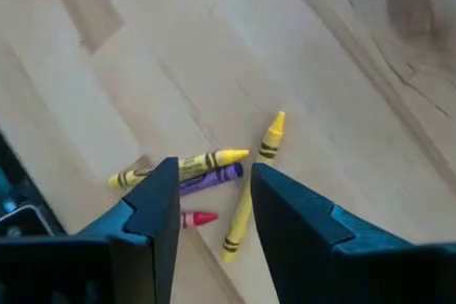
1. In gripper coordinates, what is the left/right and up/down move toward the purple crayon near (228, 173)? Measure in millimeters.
Right by 10 millimeters; down by 38 millimeters.
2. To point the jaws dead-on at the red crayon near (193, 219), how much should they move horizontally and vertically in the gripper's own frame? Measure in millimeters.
Left by 9 millimeters; down by 72 millimeters.
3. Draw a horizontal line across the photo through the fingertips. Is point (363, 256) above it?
No.
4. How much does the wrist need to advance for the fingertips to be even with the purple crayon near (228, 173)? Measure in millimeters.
~66 millimeters.
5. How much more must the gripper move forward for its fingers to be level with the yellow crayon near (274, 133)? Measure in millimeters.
~65 millimeters.
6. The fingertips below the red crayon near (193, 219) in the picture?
No.
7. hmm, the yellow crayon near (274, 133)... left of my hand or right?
Right.
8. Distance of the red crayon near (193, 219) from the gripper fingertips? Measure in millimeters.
~102 millimeters.
